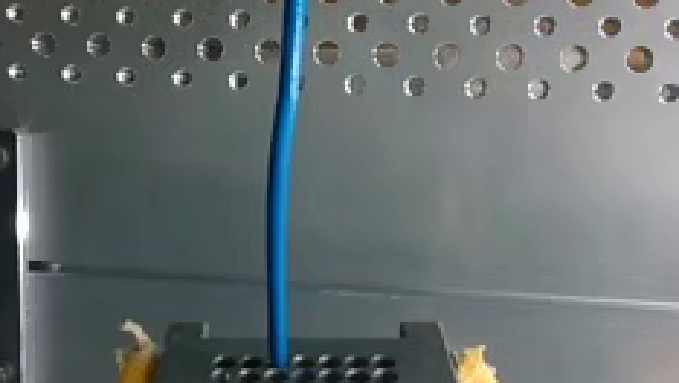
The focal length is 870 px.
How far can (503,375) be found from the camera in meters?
0.304

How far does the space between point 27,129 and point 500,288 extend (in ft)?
0.579

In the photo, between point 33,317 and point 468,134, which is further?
point 33,317

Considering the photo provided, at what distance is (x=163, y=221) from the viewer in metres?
0.310

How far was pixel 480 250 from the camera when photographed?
30.0 cm

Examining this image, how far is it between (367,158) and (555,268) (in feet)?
0.242

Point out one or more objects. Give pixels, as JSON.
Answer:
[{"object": "cable", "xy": [288, 132]}]

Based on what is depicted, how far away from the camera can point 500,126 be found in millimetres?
296

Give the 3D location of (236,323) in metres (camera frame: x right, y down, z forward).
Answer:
(-0.037, 0.048, 0.311)

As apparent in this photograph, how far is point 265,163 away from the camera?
0.997ft

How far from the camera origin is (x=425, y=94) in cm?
29.7

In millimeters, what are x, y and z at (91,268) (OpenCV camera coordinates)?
(-91, 28, 314)

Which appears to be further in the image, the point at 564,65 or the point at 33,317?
the point at 33,317

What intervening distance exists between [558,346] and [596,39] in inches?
4.03

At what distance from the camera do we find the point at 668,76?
290mm

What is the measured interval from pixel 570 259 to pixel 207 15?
0.148m

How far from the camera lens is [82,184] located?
311 millimetres
